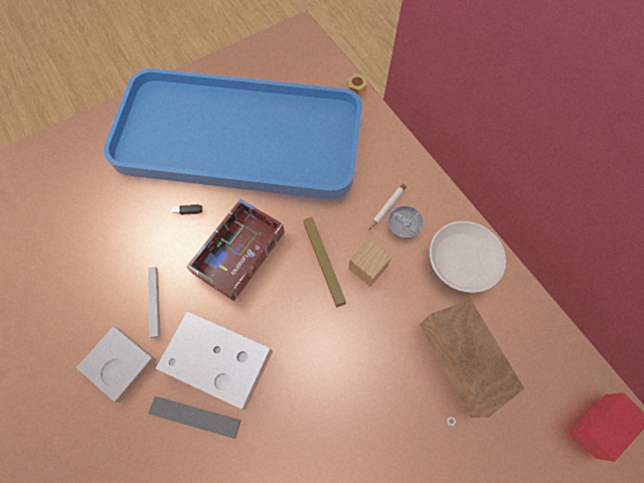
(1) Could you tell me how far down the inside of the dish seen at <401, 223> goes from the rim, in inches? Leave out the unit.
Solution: 0.3
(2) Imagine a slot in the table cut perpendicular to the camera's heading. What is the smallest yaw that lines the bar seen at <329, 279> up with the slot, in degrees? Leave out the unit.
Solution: 70
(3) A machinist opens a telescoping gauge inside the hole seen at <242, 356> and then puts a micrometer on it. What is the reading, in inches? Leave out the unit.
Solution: 0.6
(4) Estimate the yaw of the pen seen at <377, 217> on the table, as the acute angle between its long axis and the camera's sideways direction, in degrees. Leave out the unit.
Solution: 52
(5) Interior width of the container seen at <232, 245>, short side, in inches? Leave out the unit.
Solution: 2.7
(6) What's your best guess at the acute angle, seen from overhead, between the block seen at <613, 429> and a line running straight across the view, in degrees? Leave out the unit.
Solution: 39
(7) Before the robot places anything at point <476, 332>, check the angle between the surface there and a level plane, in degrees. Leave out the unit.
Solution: 38
